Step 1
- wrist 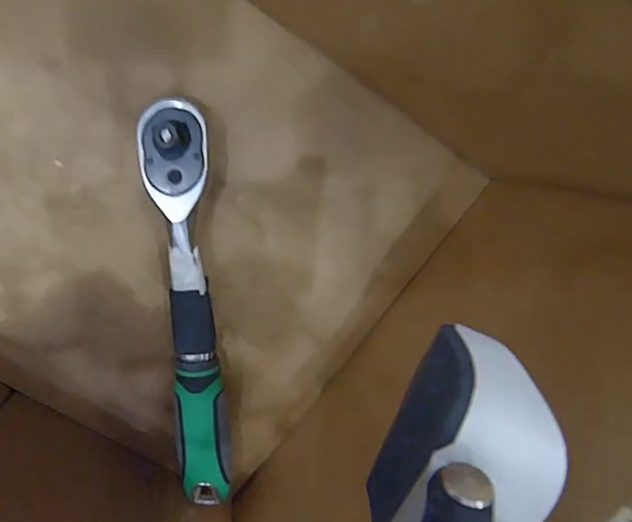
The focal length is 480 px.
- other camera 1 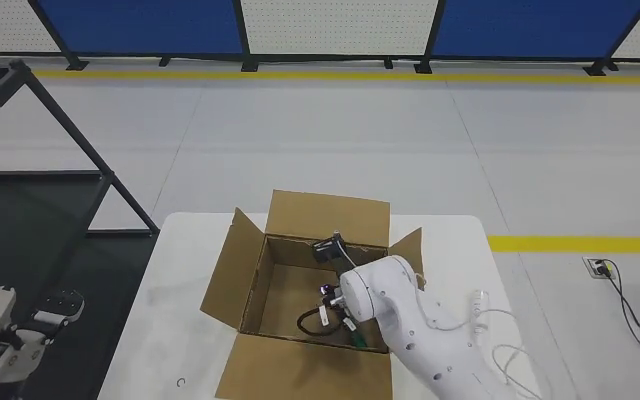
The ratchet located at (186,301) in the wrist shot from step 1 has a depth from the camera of 21.7 centimetres.
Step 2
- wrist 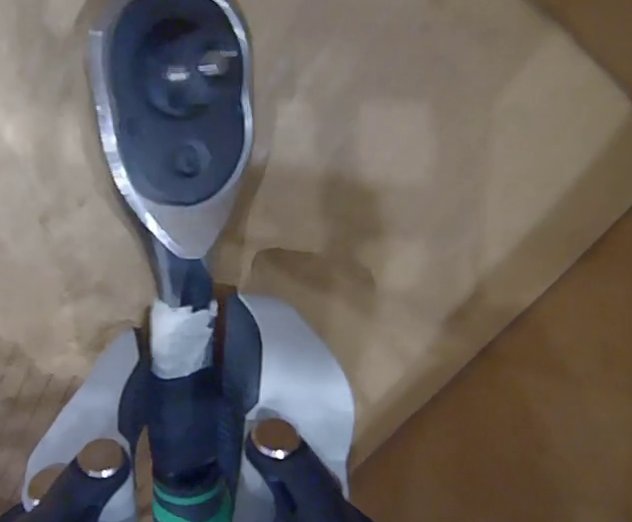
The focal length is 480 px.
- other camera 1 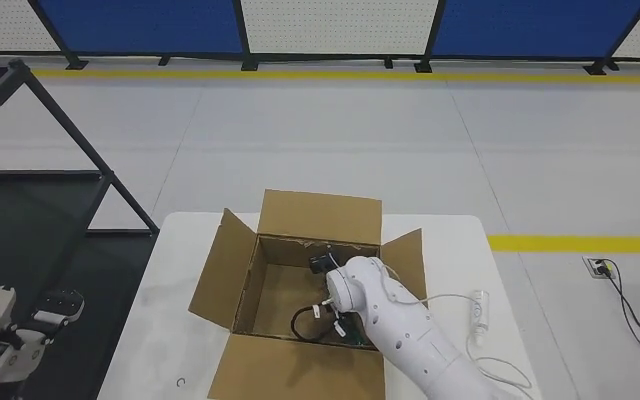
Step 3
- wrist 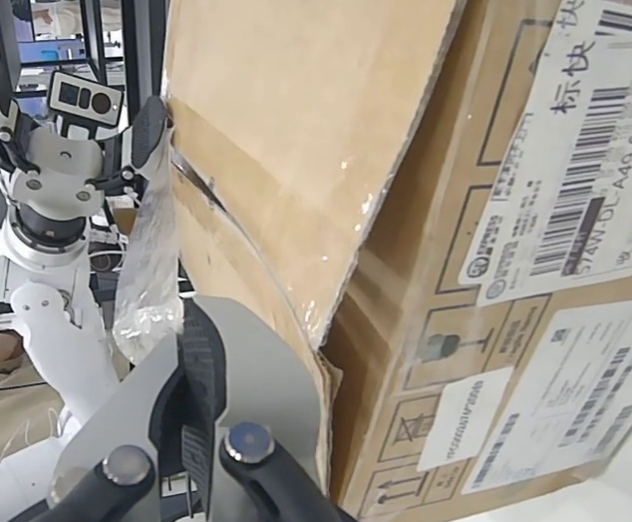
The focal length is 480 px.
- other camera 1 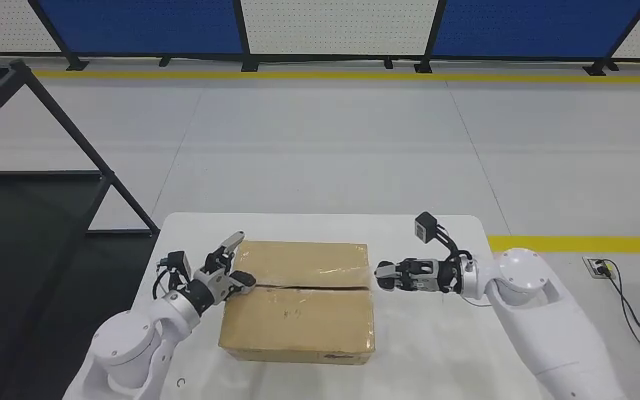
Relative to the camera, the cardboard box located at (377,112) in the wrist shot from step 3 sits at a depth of 14.7 centimetres.
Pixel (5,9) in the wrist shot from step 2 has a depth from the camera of 9.7 centimetres.
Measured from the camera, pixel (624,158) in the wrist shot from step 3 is 16.3 centimetres away.
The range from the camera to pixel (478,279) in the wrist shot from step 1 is 21.7 centimetres.
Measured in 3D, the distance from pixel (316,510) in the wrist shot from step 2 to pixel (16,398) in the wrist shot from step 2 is 11.9 centimetres.
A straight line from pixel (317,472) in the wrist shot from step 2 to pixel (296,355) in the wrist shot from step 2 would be 2.5 centimetres long.
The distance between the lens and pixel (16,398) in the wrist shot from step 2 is 13.9 centimetres.
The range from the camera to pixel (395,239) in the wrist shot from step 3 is 16.0 centimetres.
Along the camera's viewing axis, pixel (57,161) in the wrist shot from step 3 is 34.0 centimetres out.
